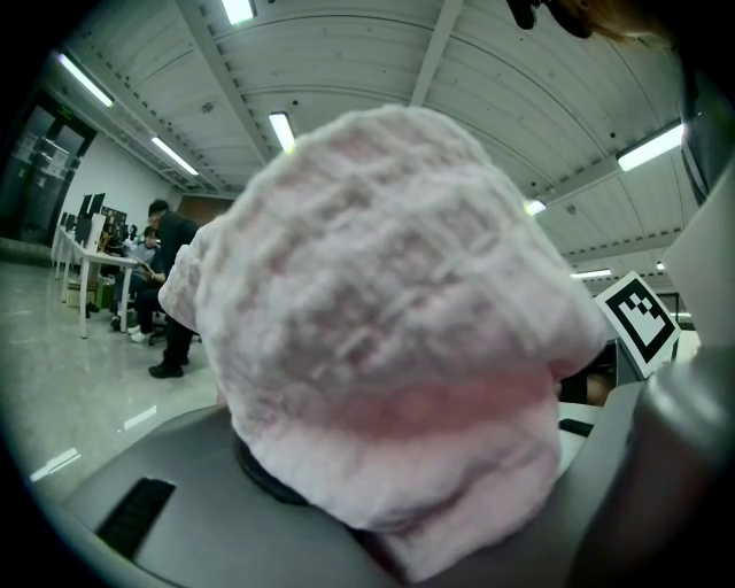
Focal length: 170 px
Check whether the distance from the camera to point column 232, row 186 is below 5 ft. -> nope
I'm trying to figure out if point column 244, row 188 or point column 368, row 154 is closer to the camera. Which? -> point column 368, row 154
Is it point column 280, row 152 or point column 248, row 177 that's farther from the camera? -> point column 248, row 177
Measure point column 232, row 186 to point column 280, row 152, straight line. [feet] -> roughly 7.4 ft
